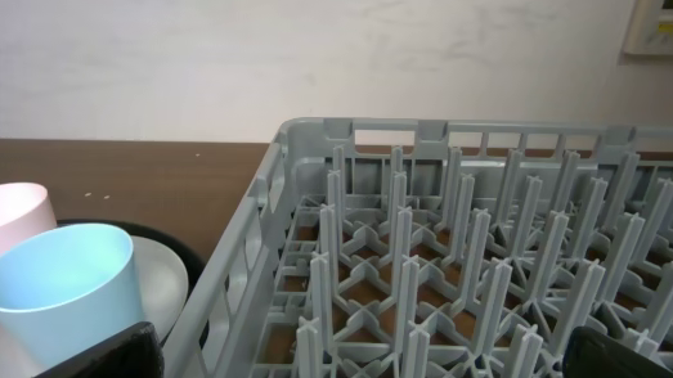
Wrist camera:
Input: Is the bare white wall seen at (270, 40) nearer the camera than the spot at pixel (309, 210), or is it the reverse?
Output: The spot at pixel (309, 210).
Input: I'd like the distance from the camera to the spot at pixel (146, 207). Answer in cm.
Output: Around 48.2 cm.
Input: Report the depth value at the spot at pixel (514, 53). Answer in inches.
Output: Around 21.7 in.
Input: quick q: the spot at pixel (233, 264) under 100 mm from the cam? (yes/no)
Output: No.
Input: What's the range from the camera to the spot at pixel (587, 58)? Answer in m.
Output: Around 0.547 m.
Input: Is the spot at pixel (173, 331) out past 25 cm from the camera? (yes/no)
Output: No.
